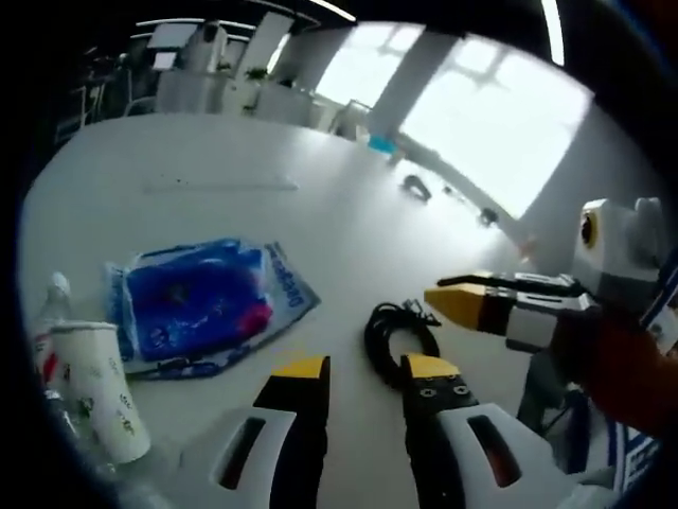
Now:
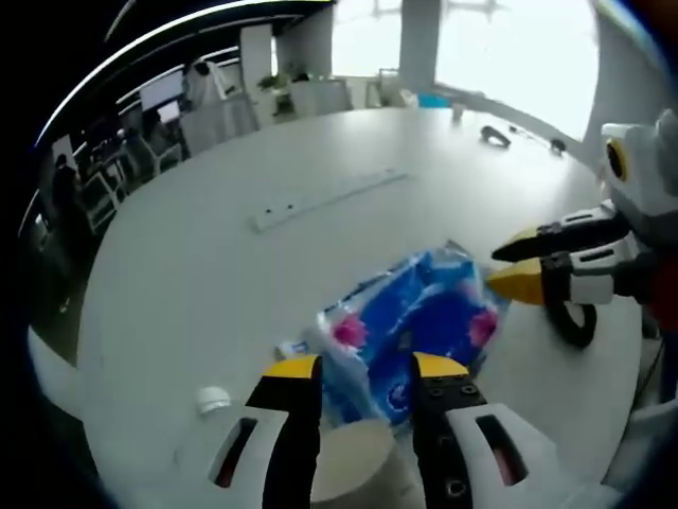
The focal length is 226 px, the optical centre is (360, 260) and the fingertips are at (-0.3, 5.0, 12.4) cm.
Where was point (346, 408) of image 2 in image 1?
[121, 330]
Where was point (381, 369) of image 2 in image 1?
[150, 310]
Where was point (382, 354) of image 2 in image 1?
[154, 295]
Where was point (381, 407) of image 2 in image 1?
[139, 339]
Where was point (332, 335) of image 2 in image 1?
[132, 273]
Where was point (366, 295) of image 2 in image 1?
[173, 253]
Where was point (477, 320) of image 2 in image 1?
[254, 310]
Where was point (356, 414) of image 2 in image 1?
[123, 335]
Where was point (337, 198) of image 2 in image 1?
[223, 186]
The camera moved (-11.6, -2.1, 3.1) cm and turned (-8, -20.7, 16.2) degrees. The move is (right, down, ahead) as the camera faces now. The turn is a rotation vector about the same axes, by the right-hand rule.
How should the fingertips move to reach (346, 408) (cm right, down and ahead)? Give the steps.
Same point in image 1: (121, 330)
Lens distortion: too large to triangulate
Estimated depth ≈ 13.6 cm
Right of the camera ≈ -1.0 cm
Down from the camera ≈ 10.6 cm
Offset = (right, down, depth) - fingertips = (-1.0, 10.6, 13.6) - (-0.3, 5.0, 12.4) = (-0.7, 5.6, 1.2) cm
Between the fingers? no
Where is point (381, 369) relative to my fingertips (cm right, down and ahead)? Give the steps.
Same point in image 1: (150, 310)
Lens distortion: too large to triangulate
Estimated depth ≈ 14.8 cm
Right of the camera ≈ 1.5 cm
Down from the camera ≈ 7.8 cm
Offset = (right, down, depth) - fingertips = (1.5, 7.8, 14.8) - (-0.3, 5.0, 12.4) = (1.8, 2.8, 2.4) cm
Between the fingers? no
